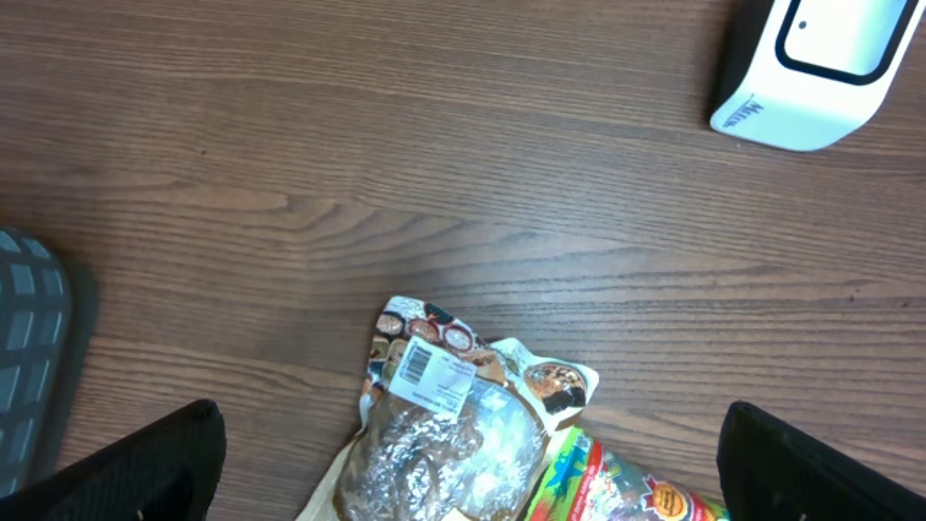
| fingertip-to-snack pouch located at 473,404 distance | 22 cm |
| fingertip plane to the white barcode sticker located at 431,381 | 17 cm |
| the white barcode sticker located at 431,381 offset left or right of the jaws | Left 2 cm |
